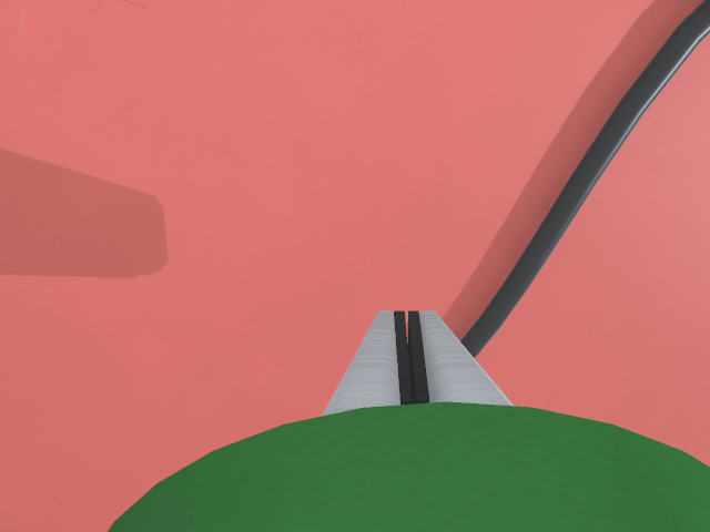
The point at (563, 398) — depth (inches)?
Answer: about 7.3 in
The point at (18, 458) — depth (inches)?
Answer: about 6.2 in
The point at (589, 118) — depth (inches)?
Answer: about 5.5 in
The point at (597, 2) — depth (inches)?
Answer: about 5.0 in
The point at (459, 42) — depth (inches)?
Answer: about 4.9 in
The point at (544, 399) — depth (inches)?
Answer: about 7.2 in
